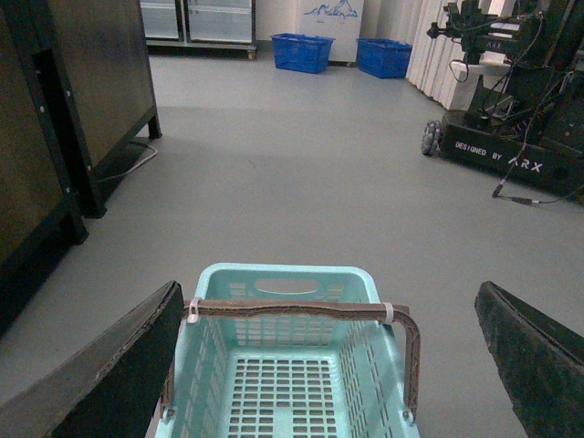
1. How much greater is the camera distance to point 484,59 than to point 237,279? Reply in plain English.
With point 237,279 set to zero depth, point 484,59 sits at 79.8 cm.
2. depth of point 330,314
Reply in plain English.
The distance between the lens and point 330,314 is 39.4 cm.
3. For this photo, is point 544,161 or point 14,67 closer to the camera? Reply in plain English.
Of point 544,161 and point 14,67, the one in front from the camera's view is point 14,67.
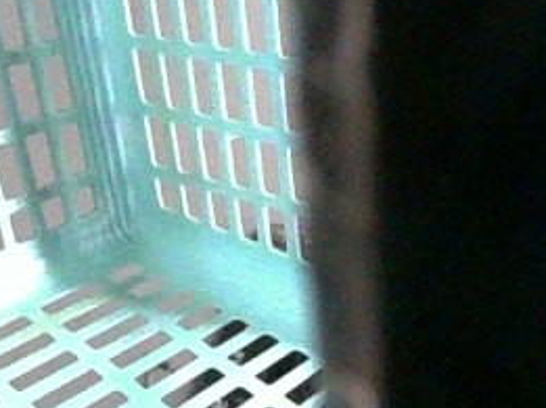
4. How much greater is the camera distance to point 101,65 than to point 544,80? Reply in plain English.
With point 544,80 set to zero depth, point 101,65 sits at 26.0 cm.
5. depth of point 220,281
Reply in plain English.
The distance between the lens and point 220,281 is 32.3 cm.
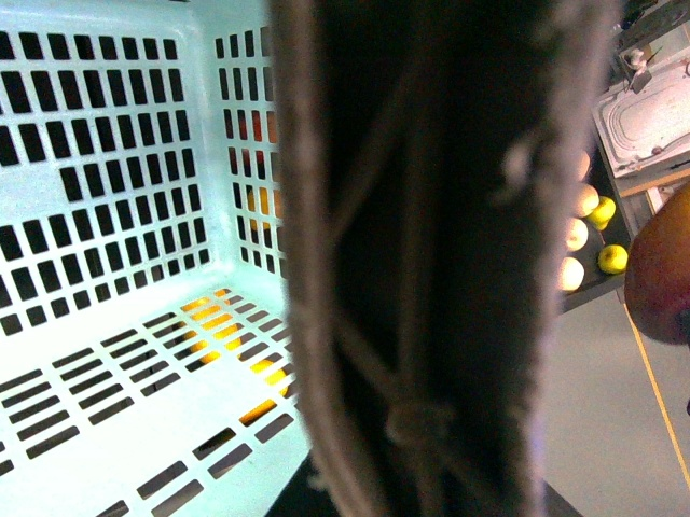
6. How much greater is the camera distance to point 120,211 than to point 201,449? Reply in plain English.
With point 201,449 set to zero depth, point 120,211 sits at 6.0 cm.
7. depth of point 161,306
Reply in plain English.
The distance between the lens and point 161,306 is 31.3 cm.
